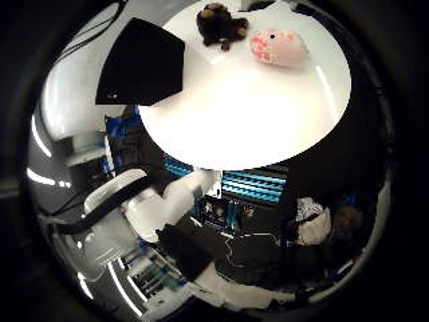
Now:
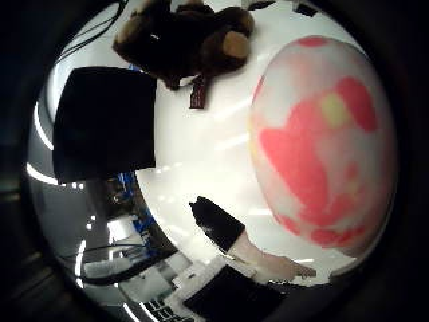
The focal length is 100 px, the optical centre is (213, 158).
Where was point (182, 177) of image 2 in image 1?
[213, 80]
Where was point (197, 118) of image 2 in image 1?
[224, 54]
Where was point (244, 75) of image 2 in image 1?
[244, 42]
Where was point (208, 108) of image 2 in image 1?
[229, 50]
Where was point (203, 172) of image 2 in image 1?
[227, 71]
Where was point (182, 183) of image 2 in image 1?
[212, 83]
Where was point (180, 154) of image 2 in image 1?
[211, 70]
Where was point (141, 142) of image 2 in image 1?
[176, 71]
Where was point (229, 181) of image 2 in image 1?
[241, 70]
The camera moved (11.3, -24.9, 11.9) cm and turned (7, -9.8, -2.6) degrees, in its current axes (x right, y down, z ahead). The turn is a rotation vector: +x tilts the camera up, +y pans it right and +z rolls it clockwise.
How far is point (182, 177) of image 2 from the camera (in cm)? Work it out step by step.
Same point in image 1: (213, 80)
Lens distortion: too large to triangulate
Depth ≈ 17.5 cm
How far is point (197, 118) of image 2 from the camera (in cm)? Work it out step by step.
Same point in image 1: (224, 54)
Lens distortion: too large to triangulate
Depth ≈ 13.5 cm
